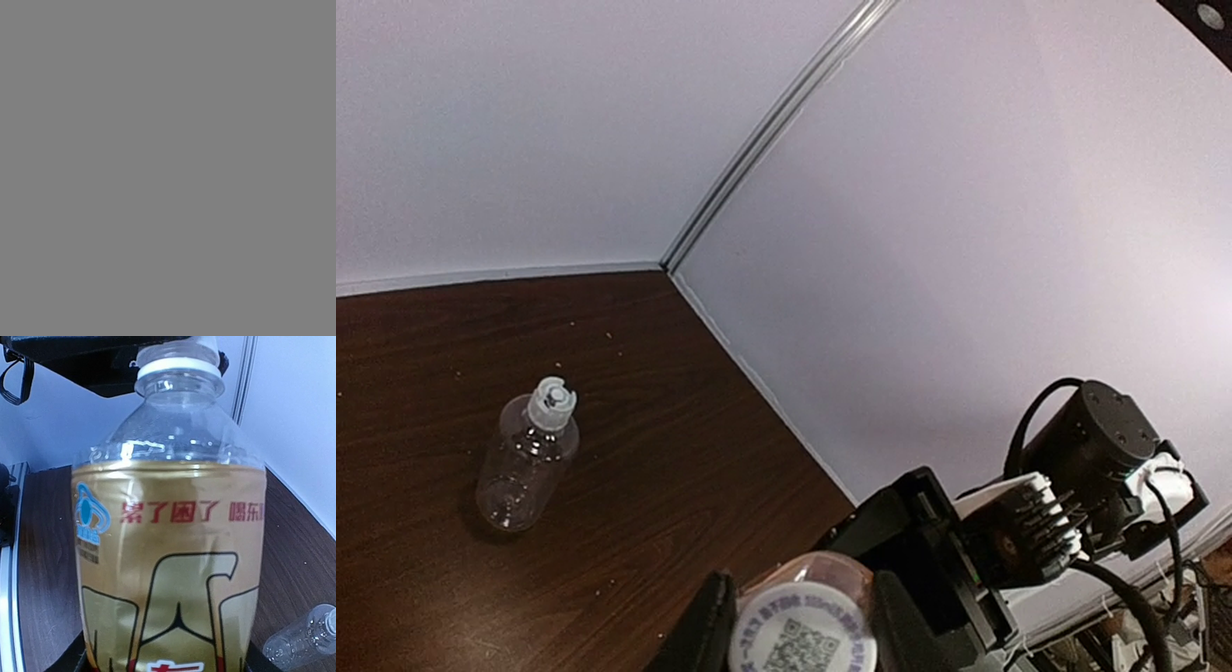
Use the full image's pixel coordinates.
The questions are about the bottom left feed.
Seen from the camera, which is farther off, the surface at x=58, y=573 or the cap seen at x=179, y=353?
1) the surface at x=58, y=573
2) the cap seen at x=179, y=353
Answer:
1
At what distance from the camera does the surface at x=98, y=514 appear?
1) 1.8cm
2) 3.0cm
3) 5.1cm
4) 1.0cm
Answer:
3
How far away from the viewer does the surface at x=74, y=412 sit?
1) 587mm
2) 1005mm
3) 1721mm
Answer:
1
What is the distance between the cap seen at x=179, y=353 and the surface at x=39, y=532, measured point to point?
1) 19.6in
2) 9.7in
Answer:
1
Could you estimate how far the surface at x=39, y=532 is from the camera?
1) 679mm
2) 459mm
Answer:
2
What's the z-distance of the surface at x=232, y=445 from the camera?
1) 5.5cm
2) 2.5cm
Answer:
1
